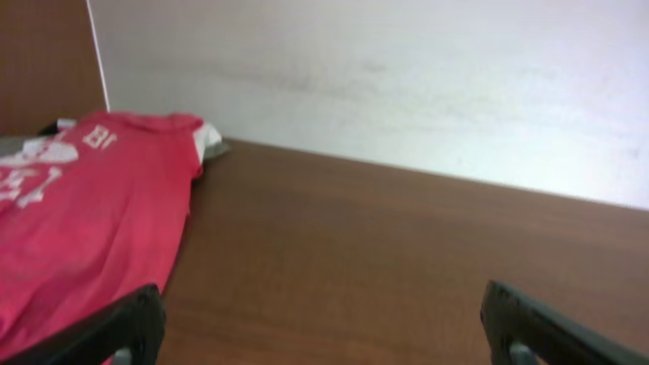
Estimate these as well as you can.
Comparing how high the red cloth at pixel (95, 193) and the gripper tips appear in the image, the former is higher.
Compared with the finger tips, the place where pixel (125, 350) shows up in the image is lower.
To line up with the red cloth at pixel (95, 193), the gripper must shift left.
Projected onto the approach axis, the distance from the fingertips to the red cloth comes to 251 millimeters.
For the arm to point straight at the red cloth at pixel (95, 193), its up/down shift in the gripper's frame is 98 millimeters down.
